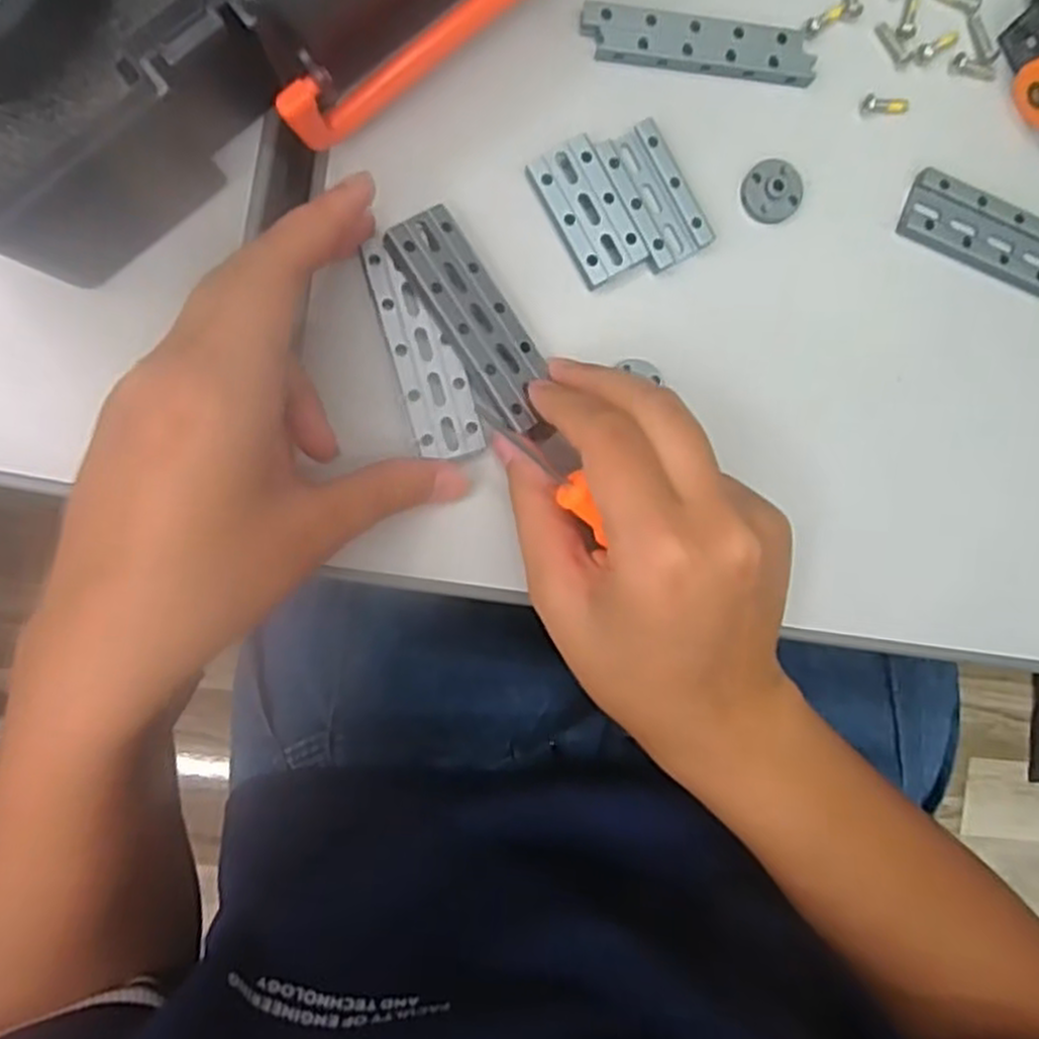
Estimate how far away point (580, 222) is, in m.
0.275
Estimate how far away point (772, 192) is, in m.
0.283
